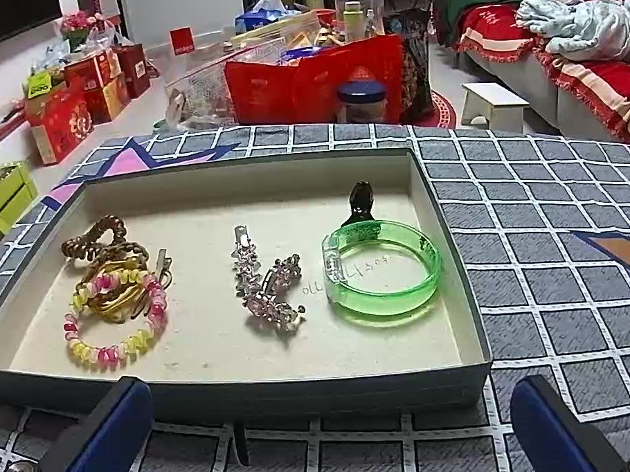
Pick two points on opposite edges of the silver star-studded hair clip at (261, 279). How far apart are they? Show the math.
Actual size ≈ 4.0 cm
Edges: (236, 282), (300, 275)
Apparent size = √((300 − 236)² + (282 − 275)²) = 64 px
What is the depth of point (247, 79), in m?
0.726
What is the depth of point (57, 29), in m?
2.245
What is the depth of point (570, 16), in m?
1.154
